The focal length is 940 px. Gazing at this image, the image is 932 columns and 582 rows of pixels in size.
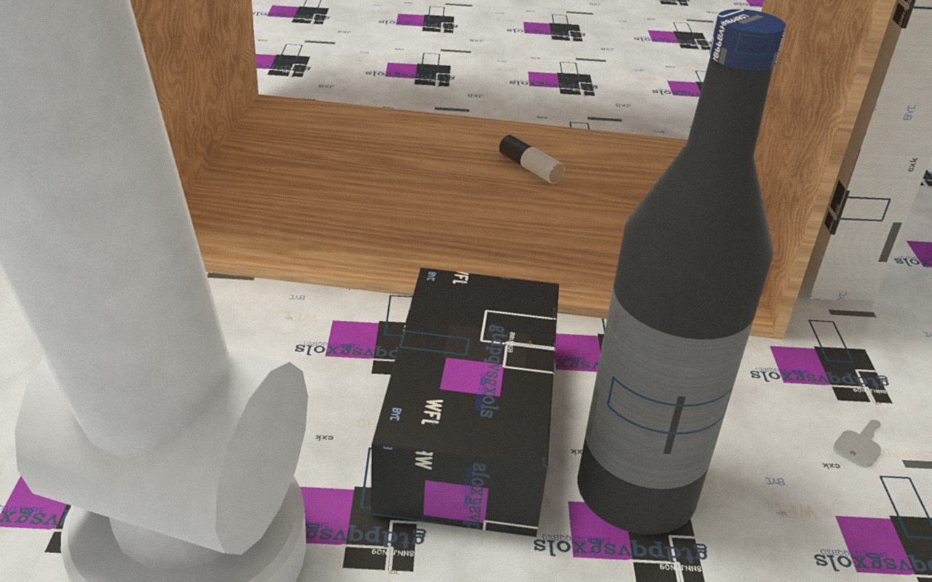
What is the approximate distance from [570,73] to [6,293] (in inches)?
26.70

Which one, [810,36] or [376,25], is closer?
[810,36]

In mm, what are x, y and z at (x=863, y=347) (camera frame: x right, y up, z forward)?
(305, -43, 725)

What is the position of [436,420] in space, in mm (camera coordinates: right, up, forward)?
(-17, -75, 545)

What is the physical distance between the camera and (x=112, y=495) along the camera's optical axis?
1.430ft

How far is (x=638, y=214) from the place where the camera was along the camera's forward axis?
1.568 feet

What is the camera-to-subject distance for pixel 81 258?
33.7 cm

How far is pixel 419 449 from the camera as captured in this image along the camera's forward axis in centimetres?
52.6

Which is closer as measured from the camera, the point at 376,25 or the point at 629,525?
the point at 629,525

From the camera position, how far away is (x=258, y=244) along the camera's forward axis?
772 mm

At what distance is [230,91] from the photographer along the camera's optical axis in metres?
0.91

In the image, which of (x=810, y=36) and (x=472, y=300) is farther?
(x=810, y=36)

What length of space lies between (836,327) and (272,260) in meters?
0.45

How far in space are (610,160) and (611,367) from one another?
45.2cm

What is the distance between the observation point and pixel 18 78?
284 millimetres

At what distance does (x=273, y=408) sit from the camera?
45.9 cm

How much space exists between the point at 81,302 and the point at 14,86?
95 mm
